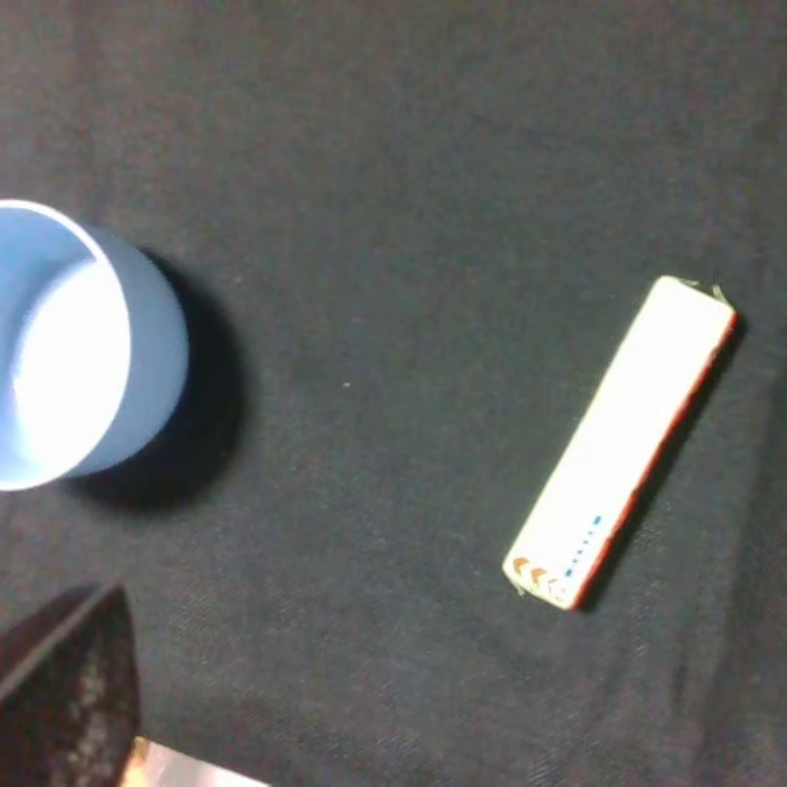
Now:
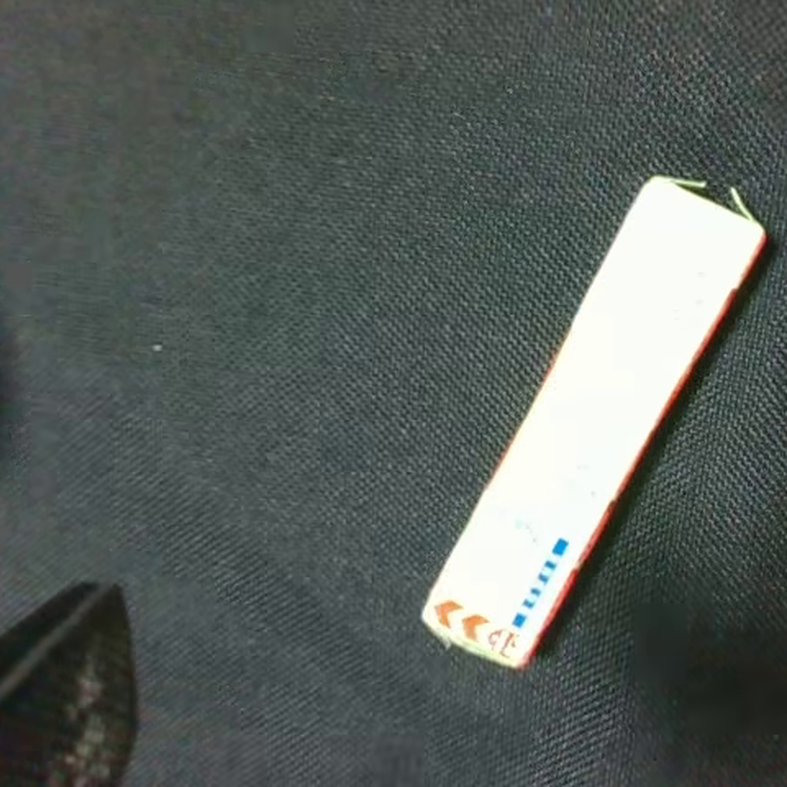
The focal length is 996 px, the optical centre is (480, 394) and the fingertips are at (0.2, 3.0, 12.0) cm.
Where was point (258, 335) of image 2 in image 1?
[410, 379]
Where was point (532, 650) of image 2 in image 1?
[577, 596]
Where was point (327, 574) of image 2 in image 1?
[442, 543]
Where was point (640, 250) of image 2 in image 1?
[653, 324]
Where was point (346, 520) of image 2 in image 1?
[458, 506]
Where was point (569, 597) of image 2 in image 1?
[606, 561]
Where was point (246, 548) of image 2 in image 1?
[391, 523]
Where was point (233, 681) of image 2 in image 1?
[376, 620]
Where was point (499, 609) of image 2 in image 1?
[555, 564]
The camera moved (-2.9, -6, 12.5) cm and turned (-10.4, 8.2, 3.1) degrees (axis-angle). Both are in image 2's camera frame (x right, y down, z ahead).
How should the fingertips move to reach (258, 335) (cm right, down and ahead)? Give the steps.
Match in image 1: (410, 379)
Lens distortion: small
With the camera's turn undone = (410, 379) rotated by (10.4, -8.2, -3.1) degrees = (255, 201)
Parallax in y = 201 - 335 = -134 px
Pixels from centre = 201 - 394 = -193 px
Depth = (focal length * move down - pixels from centre * move ahead) / parallax = (996 * (-6) - (-193) * 12.5) / (-134) = (-5976 - (-2412.5)) / (-134) = -3563.5 / (-134) = 26.6 cm
Right of the camera = (x - centre x) * depth / focal length = (258 - 480) * 26.6 / 996 = -5.9 cm
Down from the camera = (y - centre y) * depth / focal length = (335 - 394) * 26.6 / 996 = -1.6 cm
From the fingertips = (right, down, depth) - fingertips = (-5.9, -1.6, 26.6) - (0.2, 3.0, 12.0) = (-6.1, -4.6, 14.6) cm
Between the fingers? no
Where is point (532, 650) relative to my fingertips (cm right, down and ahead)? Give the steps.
Match in image 1: (577, 596)
Lens distortion: small
With the camera's turn undone = (577, 596) rotated by (10.4, -8.2, -3.1) degrees = (439, 410)
Parallax in y = 410 - 650 = -240 px
Pixels from centre = 410 - 394 = 16 px
Depth = (focal length * move down - pixels from centre * move ahead) / parallax = (996 * (-6) - 16 * 12.5) / (-240) = (-5976 - 200) / (-240) = -6176 / (-240) = 25.7 cm
Right of the camera = (x - centre x) * depth / focal length = (532 - 480) * 25.7 / 996 = 1.3 cm
Down from the camera = (y - centre y) * depth / focal length = (650 - 394) * 25.7 / 996 = 6.6 cm
From the fingertips = (right, down, depth) - fingertips = (1.3, 6.6, 25.7) - (0.2, 3.0, 12.0) = (1.1, 3.6, 13.7) cm
Between the fingers? no
